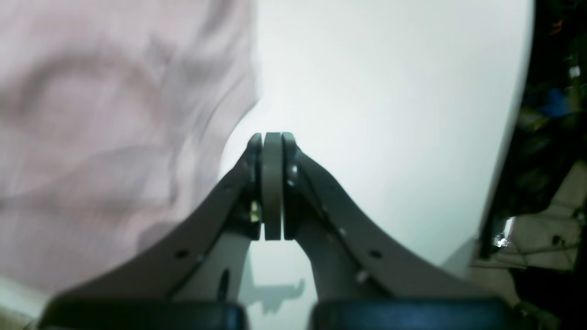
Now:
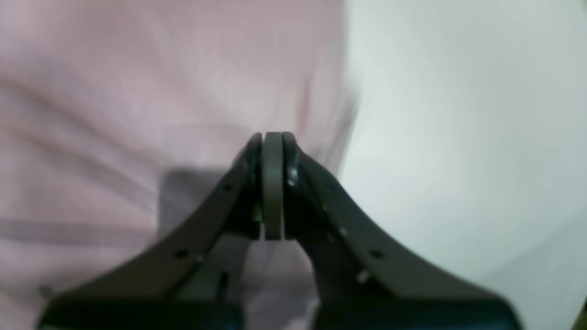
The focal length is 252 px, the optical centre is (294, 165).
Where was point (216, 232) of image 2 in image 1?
on the gripper
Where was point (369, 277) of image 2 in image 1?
on the gripper
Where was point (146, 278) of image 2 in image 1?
on the gripper
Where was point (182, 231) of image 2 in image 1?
on the gripper
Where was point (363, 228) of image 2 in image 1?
on the gripper
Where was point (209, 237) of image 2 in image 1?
on the gripper
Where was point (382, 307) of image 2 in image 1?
on the gripper
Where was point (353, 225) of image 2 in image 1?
on the gripper
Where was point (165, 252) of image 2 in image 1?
on the gripper
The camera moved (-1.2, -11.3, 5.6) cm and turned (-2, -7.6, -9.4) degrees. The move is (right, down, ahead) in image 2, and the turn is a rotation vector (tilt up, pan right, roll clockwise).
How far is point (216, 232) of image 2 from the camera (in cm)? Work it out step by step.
In image 1: it moves with the camera, so can't triangulate
Depth ≈ 6.5 cm
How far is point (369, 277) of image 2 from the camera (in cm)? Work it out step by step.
In image 1: it moves with the camera, so can't triangulate
Depth ≈ 5.2 cm
